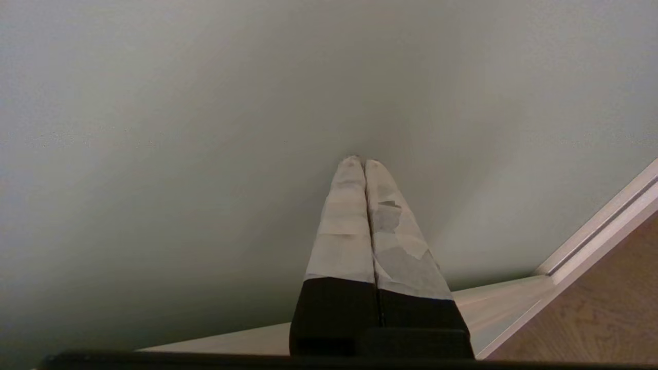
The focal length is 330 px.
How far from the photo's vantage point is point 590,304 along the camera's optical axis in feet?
2.188

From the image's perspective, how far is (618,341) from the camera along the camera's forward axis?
0.630 meters

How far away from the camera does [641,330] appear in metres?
0.614

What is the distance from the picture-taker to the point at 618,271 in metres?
0.649

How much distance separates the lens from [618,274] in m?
0.648

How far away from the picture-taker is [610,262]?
650 mm

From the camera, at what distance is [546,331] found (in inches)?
27.72

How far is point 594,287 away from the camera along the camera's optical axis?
26.27 inches

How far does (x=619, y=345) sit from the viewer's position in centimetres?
62.9

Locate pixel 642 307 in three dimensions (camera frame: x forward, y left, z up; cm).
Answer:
(62.0, -58.9, -23.0)
